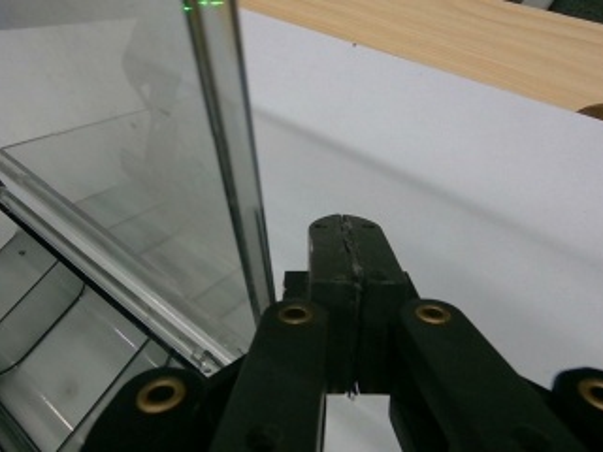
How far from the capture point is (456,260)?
0.568 ft

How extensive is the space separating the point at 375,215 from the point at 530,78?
0.144 meters

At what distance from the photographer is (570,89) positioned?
9.26 inches

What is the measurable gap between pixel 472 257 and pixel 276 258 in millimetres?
85

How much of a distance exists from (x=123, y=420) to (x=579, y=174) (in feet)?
0.671

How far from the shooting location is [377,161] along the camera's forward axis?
204 mm

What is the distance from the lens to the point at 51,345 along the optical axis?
182 millimetres

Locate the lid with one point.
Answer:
(228, 170)

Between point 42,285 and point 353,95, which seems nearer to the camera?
point 42,285

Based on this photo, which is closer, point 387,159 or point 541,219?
point 541,219

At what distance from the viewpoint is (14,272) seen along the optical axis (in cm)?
20.5

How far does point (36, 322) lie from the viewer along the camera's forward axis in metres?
0.177

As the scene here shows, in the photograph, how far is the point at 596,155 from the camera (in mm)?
186

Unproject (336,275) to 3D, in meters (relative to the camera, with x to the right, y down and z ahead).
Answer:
(0.007, 0.009, 0.077)

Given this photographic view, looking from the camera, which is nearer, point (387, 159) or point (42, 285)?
point (42, 285)

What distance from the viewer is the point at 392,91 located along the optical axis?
0.735ft

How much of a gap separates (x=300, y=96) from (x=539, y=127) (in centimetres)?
12.5

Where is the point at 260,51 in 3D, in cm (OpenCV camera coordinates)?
(-2.5, -11.0, 25.8)
